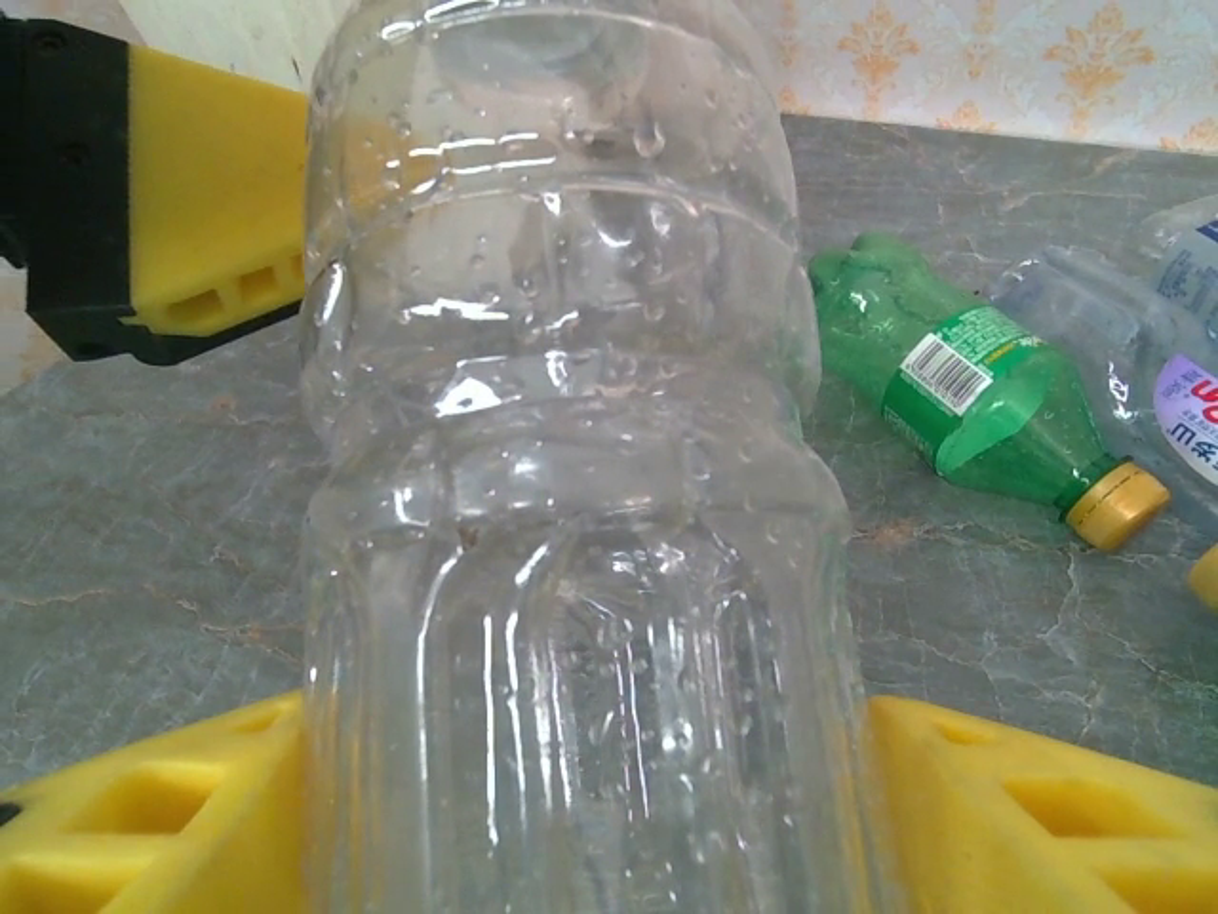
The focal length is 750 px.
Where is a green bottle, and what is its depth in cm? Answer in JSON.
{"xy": [992, 404], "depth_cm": 26.5}
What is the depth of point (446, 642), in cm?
6.7
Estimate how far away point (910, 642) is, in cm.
25.9
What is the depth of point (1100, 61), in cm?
47.0
